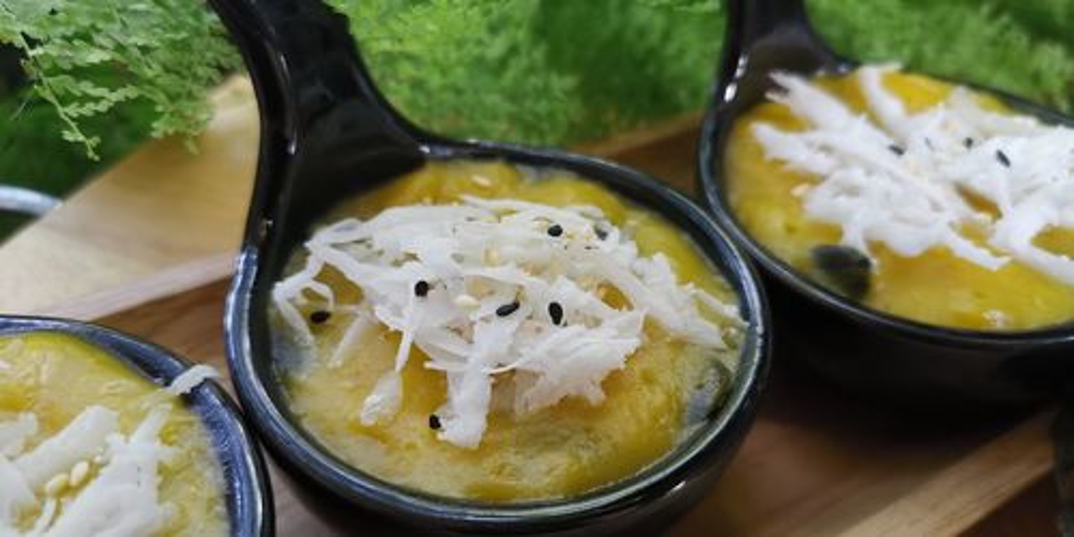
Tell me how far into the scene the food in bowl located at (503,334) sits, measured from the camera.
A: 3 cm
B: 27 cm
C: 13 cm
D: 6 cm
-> B
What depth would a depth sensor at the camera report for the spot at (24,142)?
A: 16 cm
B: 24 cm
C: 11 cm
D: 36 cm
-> D
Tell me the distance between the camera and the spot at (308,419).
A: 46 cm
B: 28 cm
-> B
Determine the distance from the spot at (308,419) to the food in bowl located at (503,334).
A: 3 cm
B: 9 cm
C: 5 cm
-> A
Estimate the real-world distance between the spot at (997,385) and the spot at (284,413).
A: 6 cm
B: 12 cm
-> B
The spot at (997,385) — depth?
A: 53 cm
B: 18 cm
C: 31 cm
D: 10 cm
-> C
